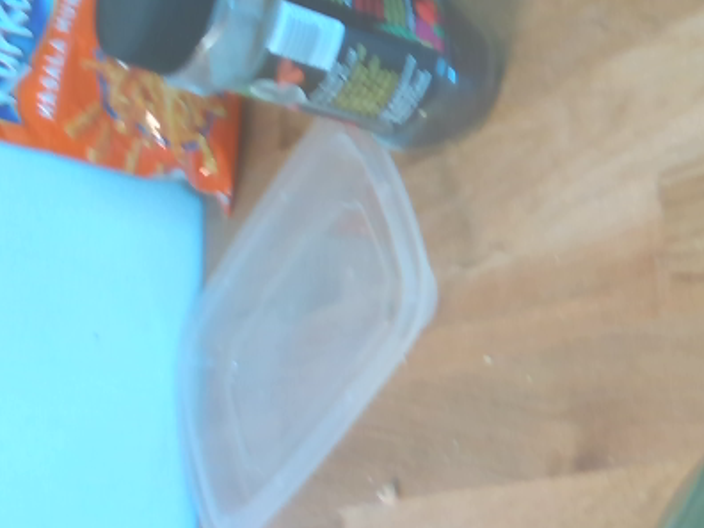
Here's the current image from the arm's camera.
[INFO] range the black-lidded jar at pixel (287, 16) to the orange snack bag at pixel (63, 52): 25.7 cm
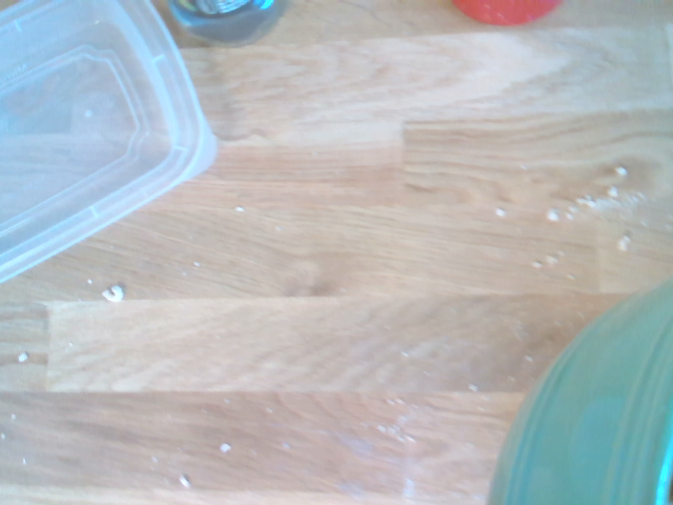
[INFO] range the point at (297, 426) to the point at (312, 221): 10.5 cm
